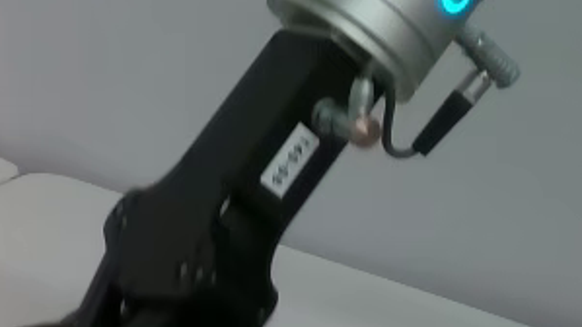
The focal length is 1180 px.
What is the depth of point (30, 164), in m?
0.879
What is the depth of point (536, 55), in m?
0.777
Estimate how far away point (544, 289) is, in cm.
79.7
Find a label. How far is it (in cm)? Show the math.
Position in the image: (298, 148)
Edges: (270, 189), (310, 132)
Size in pixels = sqrt((310 - 270)^2 + (189 - 132)^2) = 70 px
Real size ≈ 2.4 cm
Depth = focal length * real size / size in pixels = 1180 * 2.4 / 70 = 40.5 cm
